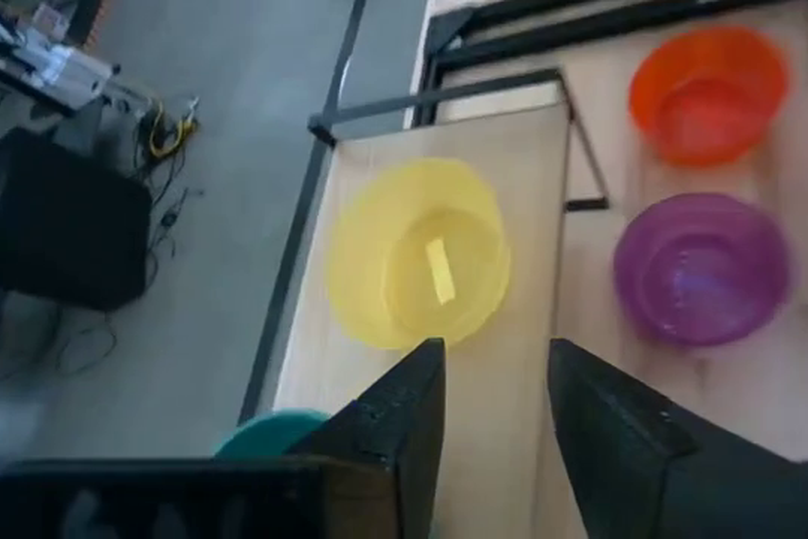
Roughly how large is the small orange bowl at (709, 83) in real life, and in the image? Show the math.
Physical size ≈ 11.7 cm
Edges: (662, 45), (759, 141)
Size in pixels = √((759 - 662)² + (141 - 45)²) = 136 px
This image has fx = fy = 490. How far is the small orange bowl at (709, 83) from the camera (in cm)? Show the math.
Distance from the camera = focal length × physical size / size in pixels = 490 × 11.7 / 136 = 42.2 cm
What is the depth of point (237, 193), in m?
2.108
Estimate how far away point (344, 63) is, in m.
2.054
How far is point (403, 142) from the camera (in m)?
0.373
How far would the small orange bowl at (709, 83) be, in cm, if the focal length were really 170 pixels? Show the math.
Distance from the camera = focal length × physical size / size in pixels = 170 × 11.7 / 136 = 14.6 cm
